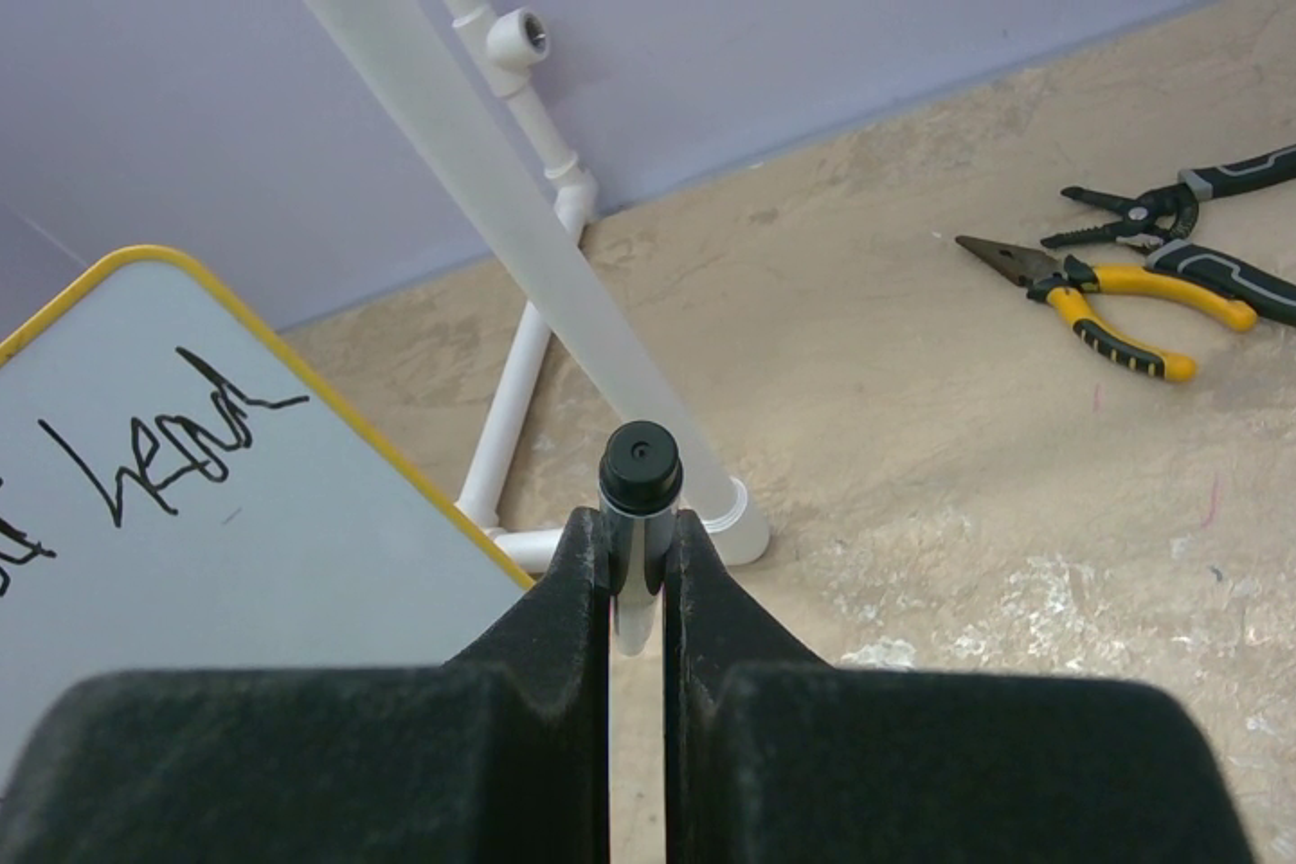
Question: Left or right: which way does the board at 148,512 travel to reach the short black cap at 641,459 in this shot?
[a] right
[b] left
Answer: a

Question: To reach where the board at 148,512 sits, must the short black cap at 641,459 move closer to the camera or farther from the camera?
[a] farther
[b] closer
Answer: a

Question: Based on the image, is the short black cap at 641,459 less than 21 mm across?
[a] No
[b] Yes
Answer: b

